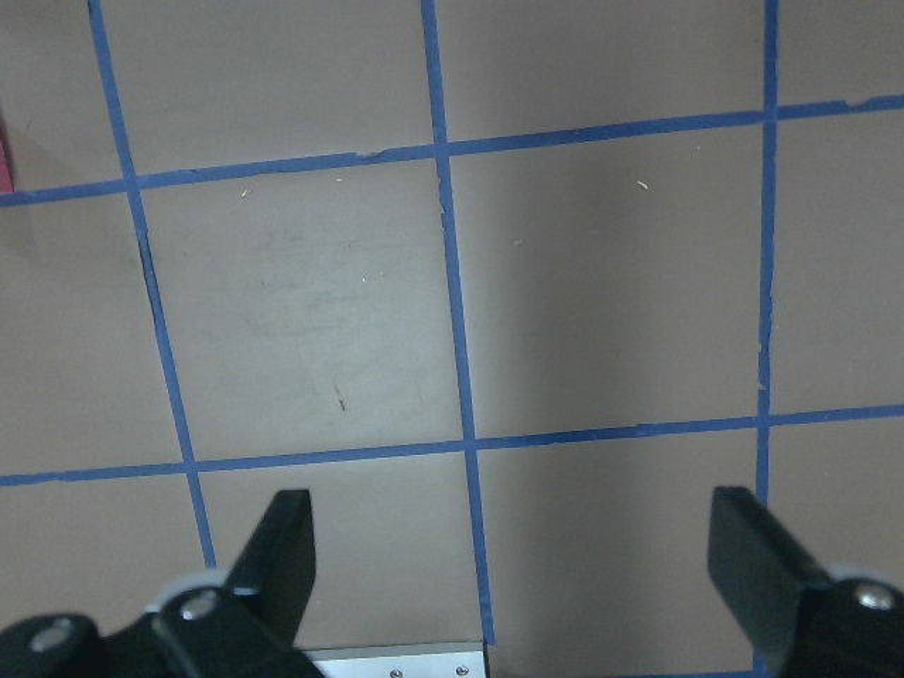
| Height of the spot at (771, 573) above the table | 0.404 meters |
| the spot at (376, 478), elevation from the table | 0.000 meters |
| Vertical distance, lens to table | 0.506 meters |
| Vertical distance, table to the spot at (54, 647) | 0.431 meters |
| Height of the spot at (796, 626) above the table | 0.413 meters |
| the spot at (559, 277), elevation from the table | 0.000 meters |
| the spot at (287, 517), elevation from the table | 0.393 meters |
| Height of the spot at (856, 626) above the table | 0.421 meters |
